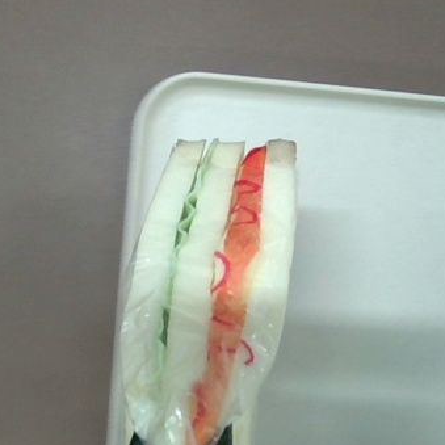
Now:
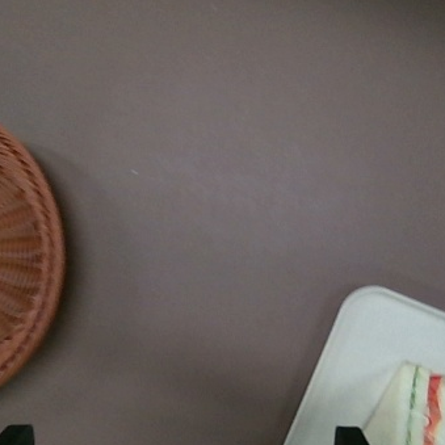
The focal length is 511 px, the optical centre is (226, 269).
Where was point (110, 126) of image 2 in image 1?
out of view
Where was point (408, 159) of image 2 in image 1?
out of view
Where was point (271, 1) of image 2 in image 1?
out of view
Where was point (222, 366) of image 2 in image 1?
out of view
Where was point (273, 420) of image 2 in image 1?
[92, 347]
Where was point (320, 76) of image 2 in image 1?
out of view
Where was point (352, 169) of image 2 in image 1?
out of view
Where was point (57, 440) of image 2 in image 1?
out of view
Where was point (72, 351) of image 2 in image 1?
out of view
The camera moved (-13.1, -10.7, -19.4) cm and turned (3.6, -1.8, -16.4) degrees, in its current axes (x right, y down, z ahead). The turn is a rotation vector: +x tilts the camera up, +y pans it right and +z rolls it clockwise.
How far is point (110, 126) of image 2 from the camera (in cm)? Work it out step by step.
Same point in image 1: out of view, so can't triangulate
Depth by eye ≈ 51.2 cm
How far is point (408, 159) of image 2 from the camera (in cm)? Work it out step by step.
Same point in image 1: out of view, so can't triangulate
Depth by eye ≈ 49.2 cm
